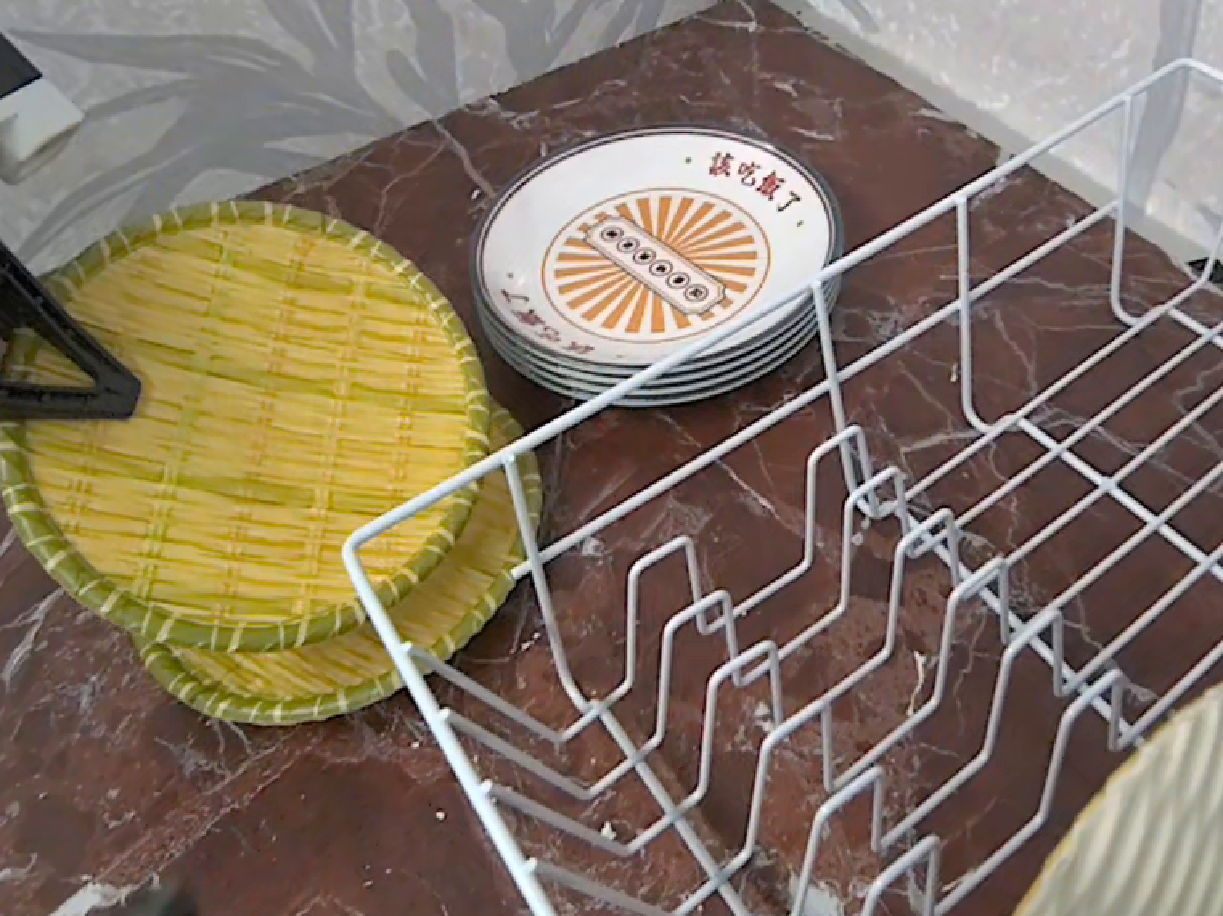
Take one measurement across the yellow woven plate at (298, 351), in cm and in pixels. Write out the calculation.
Physical size ~ 17.3 cm
Edge pixels: (89, 607), (363, 233)
Apparent size = sqrt((363 - 89)**2 + (607 - 233)**2) = 464 px
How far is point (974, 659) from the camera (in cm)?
44.2
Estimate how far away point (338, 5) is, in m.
0.753
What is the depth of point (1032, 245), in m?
0.626
